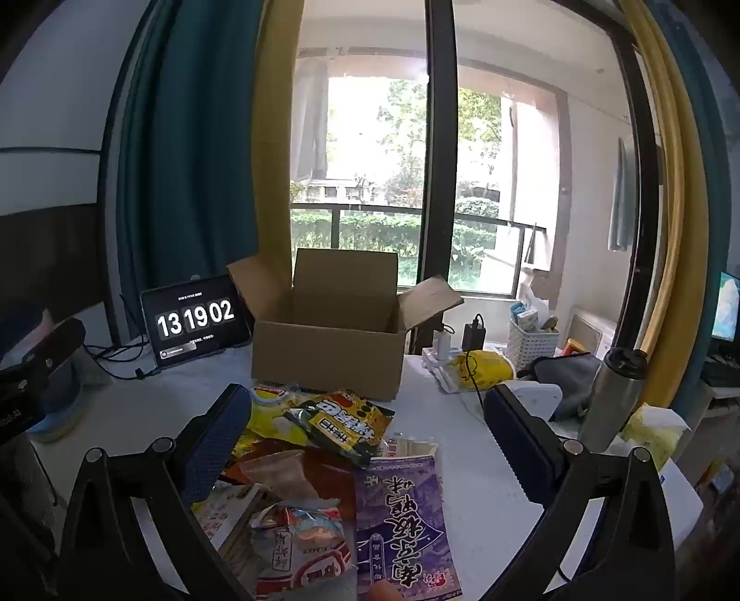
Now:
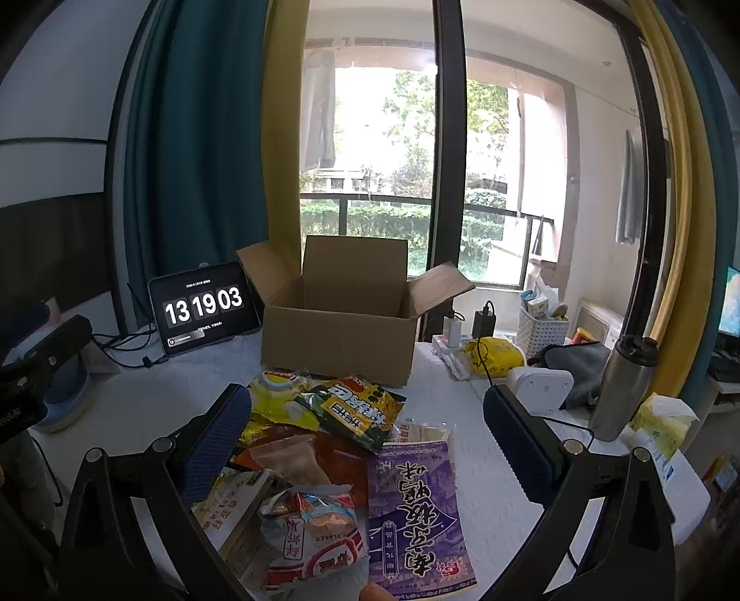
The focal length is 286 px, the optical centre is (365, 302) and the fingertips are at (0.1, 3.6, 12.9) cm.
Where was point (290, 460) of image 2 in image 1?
[279, 475]
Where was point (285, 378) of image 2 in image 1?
[274, 394]
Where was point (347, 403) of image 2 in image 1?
[335, 419]
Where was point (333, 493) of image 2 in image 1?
[320, 507]
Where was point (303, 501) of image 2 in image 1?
[291, 515]
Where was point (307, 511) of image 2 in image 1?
[295, 525]
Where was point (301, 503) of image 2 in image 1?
[289, 517]
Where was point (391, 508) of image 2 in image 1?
[378, 521]
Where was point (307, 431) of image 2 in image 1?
[295, 446]
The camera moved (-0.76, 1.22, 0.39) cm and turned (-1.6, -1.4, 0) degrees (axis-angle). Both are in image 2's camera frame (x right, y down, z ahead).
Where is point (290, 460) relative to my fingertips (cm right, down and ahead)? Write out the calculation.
In image 1: (279, 475)
Lens distortion: too large to triangulate
Estimated depth ≈ 25.3 cm
Right of the camera ≈ -7.7 cm
Down from the camera ≈ 16.2 cm
Offset = (right, down, depth) - fingertips = (-7.7, 16.2, 25.3) - (0.1, 3.6, 12.9) = (-7.8, 12.6, 12.4) cm
Between the fingers? no
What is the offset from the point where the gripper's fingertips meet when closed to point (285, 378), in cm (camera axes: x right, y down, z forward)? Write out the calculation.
In image 1: (274, 394)
Lens distortion: small
Corrected for the turn = (274, 394) rotated by (1.6, 1.4, 0) degrees = (282, 385)
Shift in y = 385 - 378 = 7 px, too small to triangulate
Estimated depth ≈ 34.3 cm
Right of the camera ≈ -10.2 cm
Down from the camera ≈ 9.6 cm
Offset = (right, down, depth) - fingertips = (-10.2, 9.6, 34.3) - (0.1, 3.6, 12.9) = (-10.3, 6.0, 21.4) cm
Between the fingers? no
